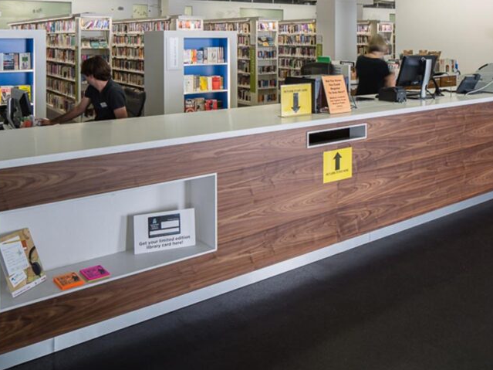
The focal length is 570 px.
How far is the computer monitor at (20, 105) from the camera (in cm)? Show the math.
Edge pixels: (18, 87), (18, 127)
Physical span across the view ≈ 32.7 cm
Span in the image = 127 − 87 = 40 px
Distance from the camera = focal length × physical span / span in the image = 570 × 32.7 / 40 = 466.0 cm
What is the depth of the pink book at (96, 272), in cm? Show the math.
Edge pixels: (81, 275), (107, 270)
Physical span across the view ≈ 13.7 cm
Span in the image = √((107 − 81)² + (275 − 270)²) = 26 px
Distance from the camera = focal length × physical span / span in the image = 570 × 13.7 / 26 = 300.3 cm
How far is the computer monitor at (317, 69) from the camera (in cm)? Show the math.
Edge pixels: (300, 68), (335, 68)
Physical span across the view ≈ 40.1 cm
Span in the image = 335 − 300 = 35 px
Distance from the camera = focal length × physical span / span in the image = 570 × 40.1 / 35 = 653.1 cm
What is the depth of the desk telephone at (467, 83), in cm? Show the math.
Edge pixels: (473, 73), (463, 94)
Physical span across the view ≈ 23.8 cm
Span in the image = √((473 − 463)² + (94 − 73)²) = 23 px
Distance from the camera = focal length × physical span / span in the image = 570 × 23.8 / 23 = 589.8 cm
